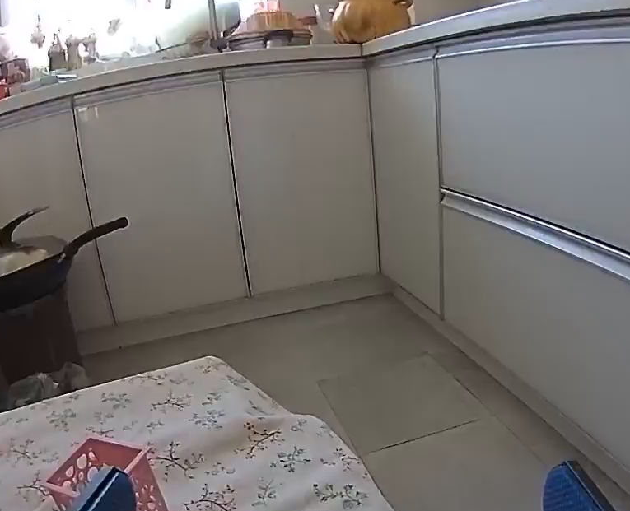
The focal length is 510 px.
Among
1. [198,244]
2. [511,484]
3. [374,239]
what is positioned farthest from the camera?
[374,239]

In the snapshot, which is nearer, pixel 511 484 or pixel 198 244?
pixel 511 484

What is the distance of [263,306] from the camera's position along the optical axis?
149.2 centimetres

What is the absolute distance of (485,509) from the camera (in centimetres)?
70.4

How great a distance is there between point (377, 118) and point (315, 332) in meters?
0.625

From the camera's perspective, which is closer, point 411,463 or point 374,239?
point 411,463

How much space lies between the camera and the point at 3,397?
97.9cm

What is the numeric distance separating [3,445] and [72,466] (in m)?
0.262

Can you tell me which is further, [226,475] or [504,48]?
[504,48]

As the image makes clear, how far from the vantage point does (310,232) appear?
146.5cm

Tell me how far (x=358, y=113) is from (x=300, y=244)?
1.361ft

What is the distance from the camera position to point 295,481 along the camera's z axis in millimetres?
471

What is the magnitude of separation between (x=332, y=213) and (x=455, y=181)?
49.8 centimetres

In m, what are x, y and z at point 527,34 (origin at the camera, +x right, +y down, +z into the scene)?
(0.332, -0.369, 0.713)

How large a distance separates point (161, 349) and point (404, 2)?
3.910 feet

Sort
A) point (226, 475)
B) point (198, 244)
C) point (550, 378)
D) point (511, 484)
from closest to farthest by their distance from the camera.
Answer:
1. point (226, 475)
2. point (511, 484)
3. point (550, 378)
4. point (198, 244)

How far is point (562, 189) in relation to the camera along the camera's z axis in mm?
718

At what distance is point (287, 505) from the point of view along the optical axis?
437 mm

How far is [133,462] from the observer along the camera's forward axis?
370 millimetres

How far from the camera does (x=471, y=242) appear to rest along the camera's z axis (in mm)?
1021

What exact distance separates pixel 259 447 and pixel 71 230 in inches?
38.64

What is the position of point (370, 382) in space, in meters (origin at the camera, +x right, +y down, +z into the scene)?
(0.125, 0.288, 1.126)

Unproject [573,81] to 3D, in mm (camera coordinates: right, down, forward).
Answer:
(368, -268, 642)
